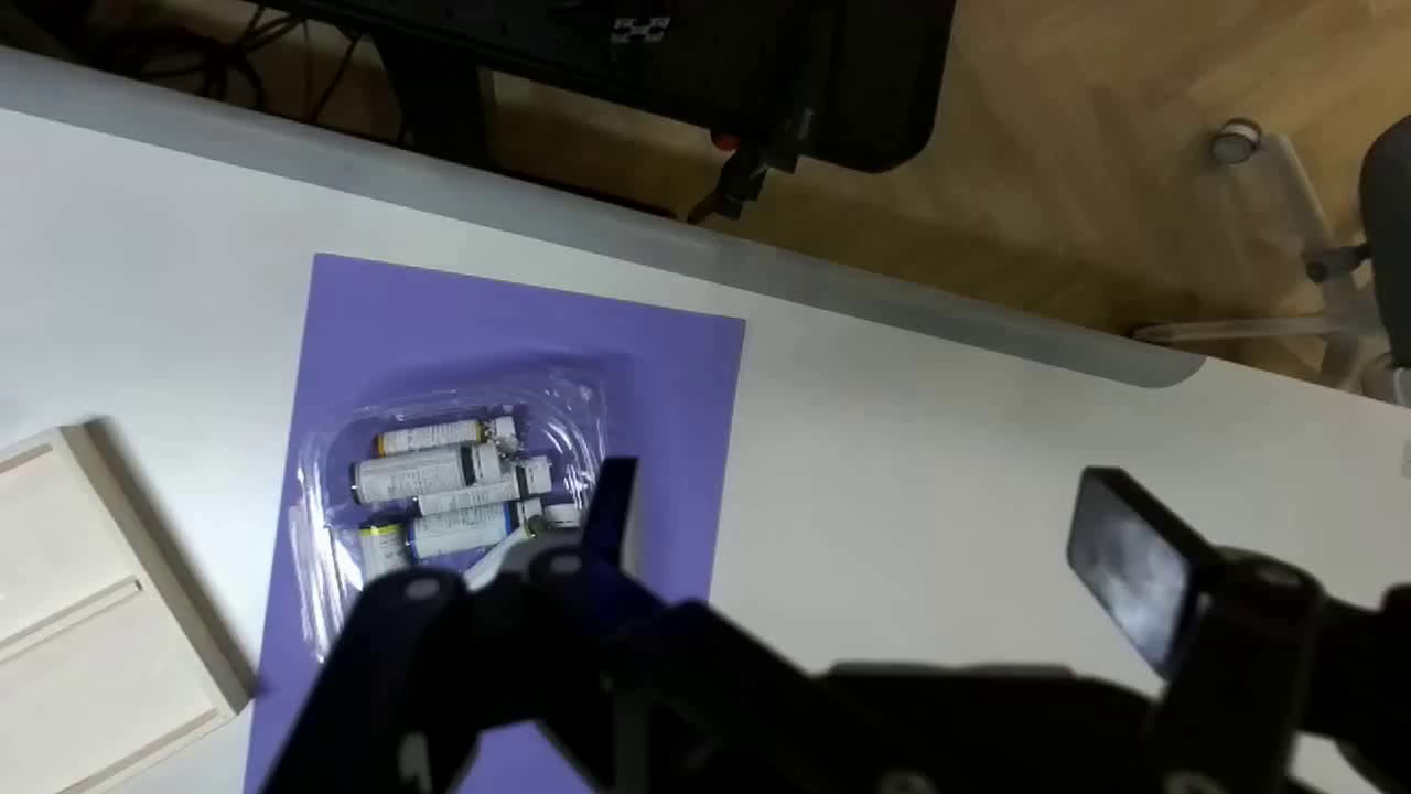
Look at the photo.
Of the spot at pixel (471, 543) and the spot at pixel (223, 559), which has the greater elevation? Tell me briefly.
It's the spot at pixel (471, 543).
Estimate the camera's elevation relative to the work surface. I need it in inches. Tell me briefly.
It's 20.0 in up.
